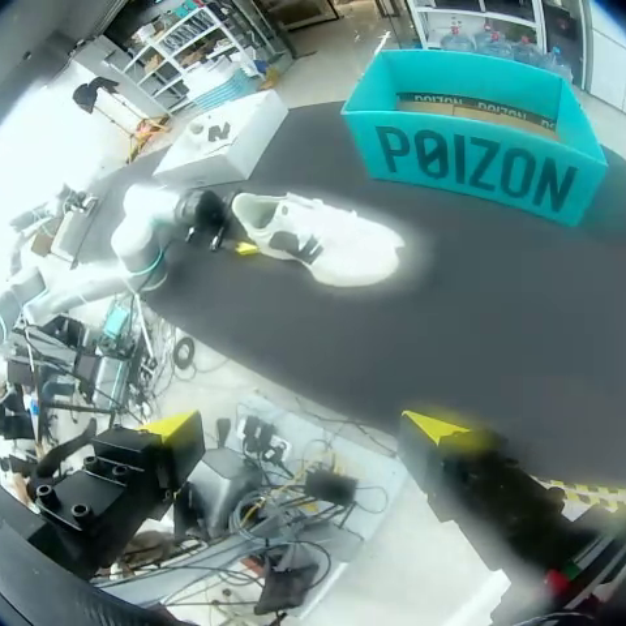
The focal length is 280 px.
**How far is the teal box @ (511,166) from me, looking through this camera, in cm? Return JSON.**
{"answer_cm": 25.9}

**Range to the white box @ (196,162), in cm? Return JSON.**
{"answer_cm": 58.9}

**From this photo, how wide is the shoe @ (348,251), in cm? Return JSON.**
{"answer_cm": 9.4}

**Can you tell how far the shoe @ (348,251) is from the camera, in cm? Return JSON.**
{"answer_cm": 36.4}

